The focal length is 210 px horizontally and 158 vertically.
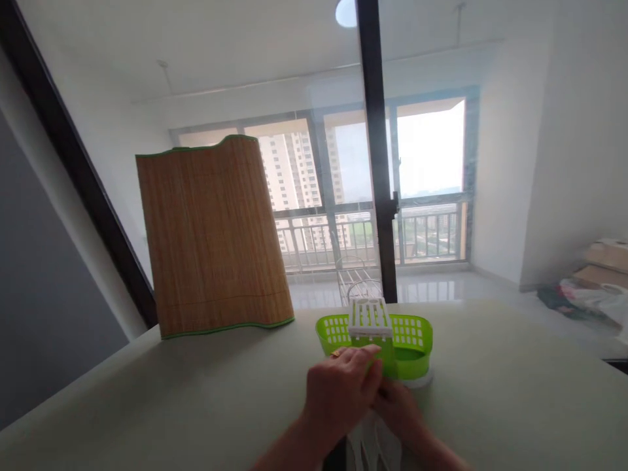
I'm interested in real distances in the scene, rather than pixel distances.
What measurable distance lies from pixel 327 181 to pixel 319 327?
71.03 inches

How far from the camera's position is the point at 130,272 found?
97.9cm

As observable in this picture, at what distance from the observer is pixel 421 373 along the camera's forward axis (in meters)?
0.38

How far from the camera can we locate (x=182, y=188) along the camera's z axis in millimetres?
726

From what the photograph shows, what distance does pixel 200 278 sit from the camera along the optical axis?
692 millimetres

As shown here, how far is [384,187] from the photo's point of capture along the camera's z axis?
29.35 inches

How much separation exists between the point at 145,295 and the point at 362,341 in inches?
45.42

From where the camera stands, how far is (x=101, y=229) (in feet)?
3.01

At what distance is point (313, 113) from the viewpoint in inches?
86.01

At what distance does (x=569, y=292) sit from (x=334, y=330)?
249.1cm

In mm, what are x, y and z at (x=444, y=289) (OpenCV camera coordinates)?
(2003, 1099, 3037)

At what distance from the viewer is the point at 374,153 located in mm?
716

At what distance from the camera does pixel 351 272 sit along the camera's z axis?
65.94 inches

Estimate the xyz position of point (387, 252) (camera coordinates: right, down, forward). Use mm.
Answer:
(296, 89, 812)

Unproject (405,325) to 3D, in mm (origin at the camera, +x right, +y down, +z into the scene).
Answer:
(215, 277, 464)

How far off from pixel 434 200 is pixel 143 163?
1077 millimetres
